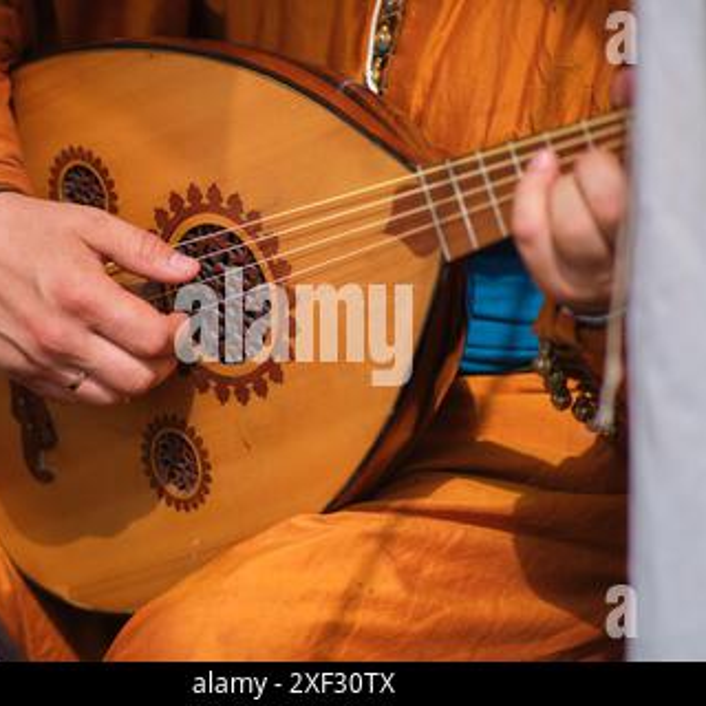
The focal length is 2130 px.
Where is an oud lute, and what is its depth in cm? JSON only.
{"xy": [283, 228], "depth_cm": 130.3}
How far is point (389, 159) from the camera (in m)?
1.26
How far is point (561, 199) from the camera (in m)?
1.12
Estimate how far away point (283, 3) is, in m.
1.43
